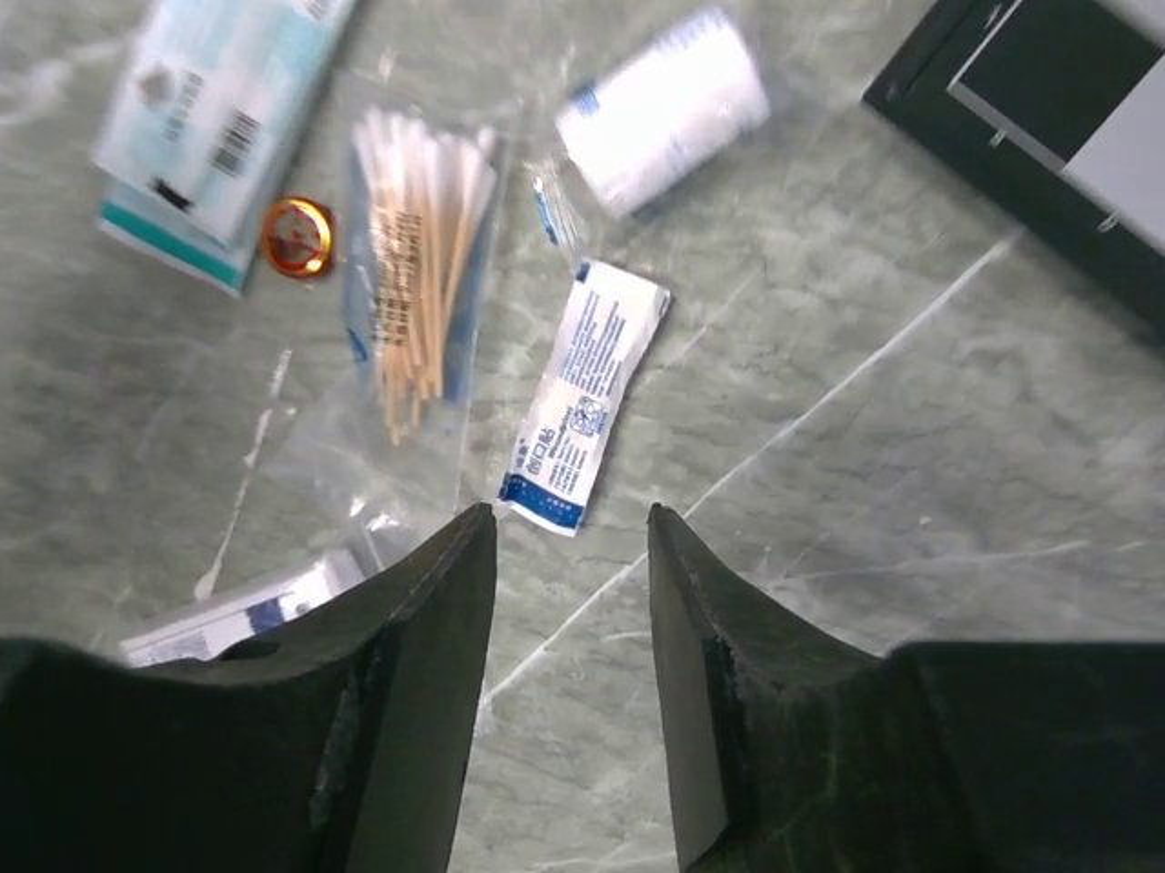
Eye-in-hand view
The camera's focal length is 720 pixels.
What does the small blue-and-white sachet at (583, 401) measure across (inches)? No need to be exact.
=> It measures about 1 inch.
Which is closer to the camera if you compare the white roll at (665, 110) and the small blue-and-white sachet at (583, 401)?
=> The nearer one is the white roll.
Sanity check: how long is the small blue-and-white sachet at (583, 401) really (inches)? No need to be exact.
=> Around 3 inches, longest side.
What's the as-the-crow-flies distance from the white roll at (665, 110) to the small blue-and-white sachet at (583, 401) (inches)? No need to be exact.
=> Straight line: 3 inches.
